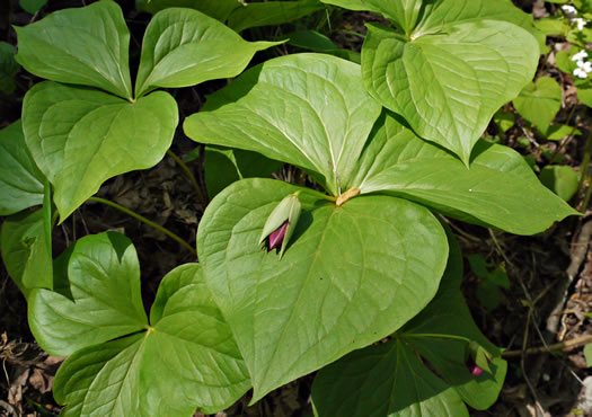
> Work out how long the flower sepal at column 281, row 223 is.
0.032 metres
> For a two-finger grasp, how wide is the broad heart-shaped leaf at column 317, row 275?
0.118 metres
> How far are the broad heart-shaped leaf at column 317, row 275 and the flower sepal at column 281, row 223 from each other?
0.031 metres
